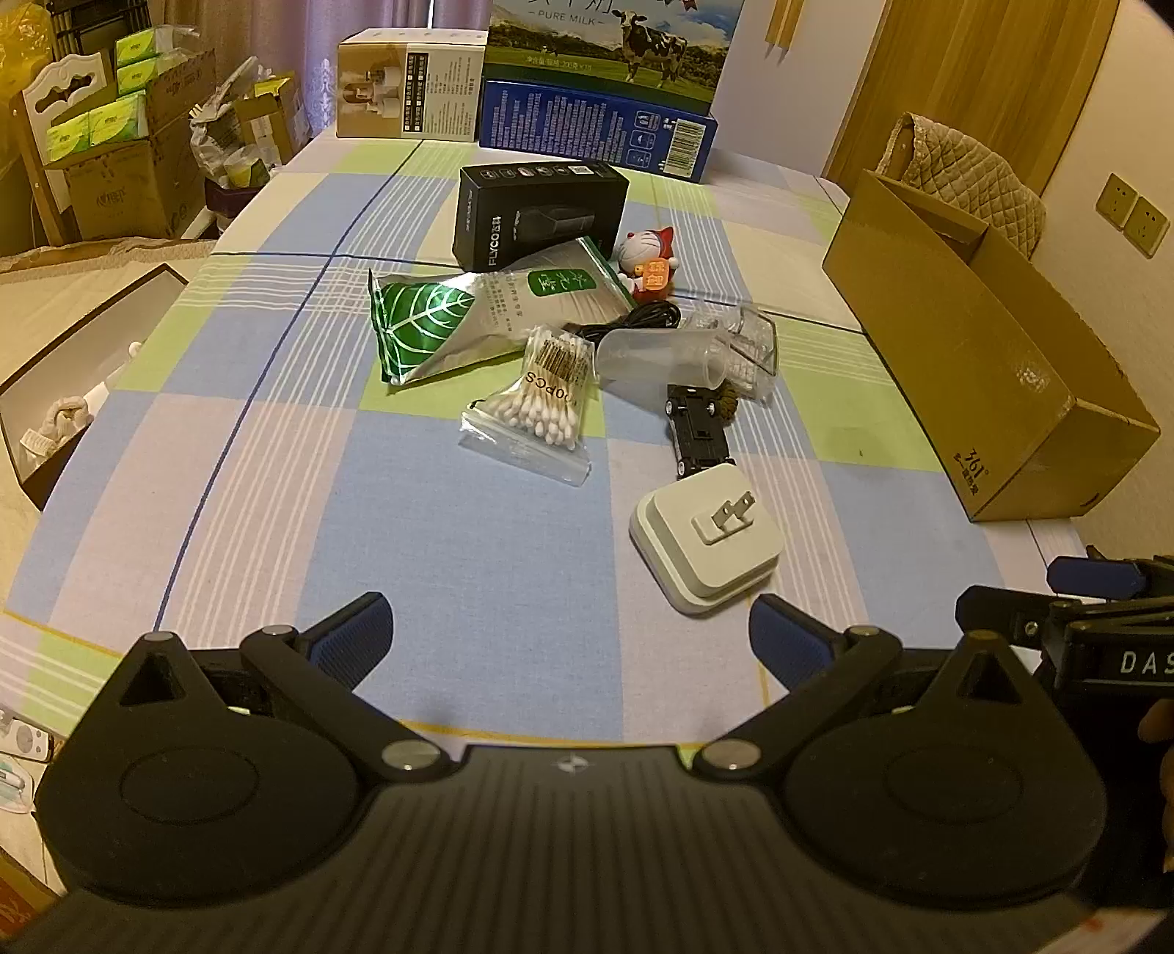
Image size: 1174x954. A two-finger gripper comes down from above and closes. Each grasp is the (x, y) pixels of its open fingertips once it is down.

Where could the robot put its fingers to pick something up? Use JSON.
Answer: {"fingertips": [[652, 487], [729, 635]]}

